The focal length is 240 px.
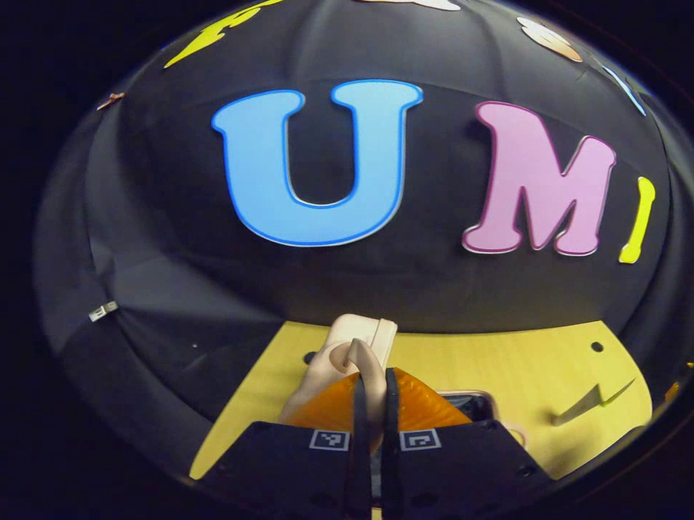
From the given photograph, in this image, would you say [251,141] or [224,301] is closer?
[251,141]

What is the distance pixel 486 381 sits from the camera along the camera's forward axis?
39.7cm

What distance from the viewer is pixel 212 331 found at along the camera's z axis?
0.573 m

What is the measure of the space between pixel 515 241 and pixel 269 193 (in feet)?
1.452

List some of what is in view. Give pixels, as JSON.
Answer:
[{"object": "peach-pink carry handle", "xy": [367, 361]}]

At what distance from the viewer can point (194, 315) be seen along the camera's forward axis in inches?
21.05

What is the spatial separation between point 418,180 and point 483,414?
19.40 inches

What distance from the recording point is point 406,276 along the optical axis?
1.393ft

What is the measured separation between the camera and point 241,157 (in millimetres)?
326

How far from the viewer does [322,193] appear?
34.8 centimetres

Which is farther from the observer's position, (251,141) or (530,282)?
(530,282)

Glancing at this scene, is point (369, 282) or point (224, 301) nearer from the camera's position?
point (369, 282)

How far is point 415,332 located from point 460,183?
1.463 feet

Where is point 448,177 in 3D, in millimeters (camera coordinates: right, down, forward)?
(153, -147, 311)

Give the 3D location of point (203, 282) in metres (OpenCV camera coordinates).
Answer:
(-0.389, 0.066, 0.536)

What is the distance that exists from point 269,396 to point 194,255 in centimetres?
41.6

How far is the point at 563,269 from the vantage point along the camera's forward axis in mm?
351

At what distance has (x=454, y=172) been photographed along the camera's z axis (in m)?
0.306
